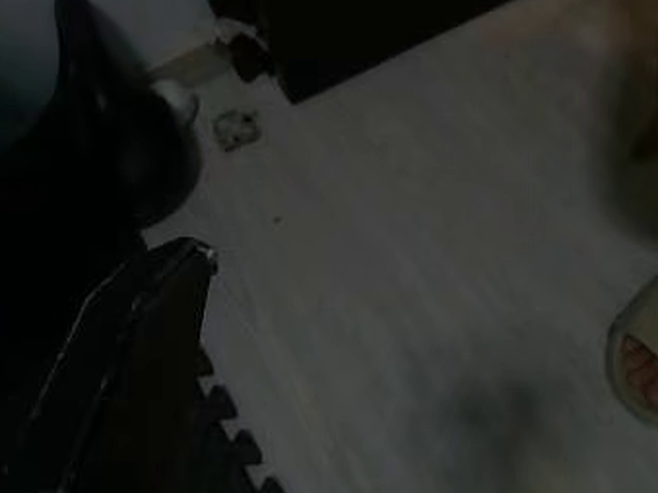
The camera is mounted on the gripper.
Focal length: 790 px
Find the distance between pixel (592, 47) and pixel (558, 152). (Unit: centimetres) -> 16.7 centimetres
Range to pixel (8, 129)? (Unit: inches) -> 37.5 inches
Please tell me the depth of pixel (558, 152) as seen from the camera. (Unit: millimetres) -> 931 millimetres
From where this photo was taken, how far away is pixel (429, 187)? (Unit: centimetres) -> 93.7 centimetres
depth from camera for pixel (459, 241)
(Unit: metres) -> 0.901 metres
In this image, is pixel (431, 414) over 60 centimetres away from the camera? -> yes
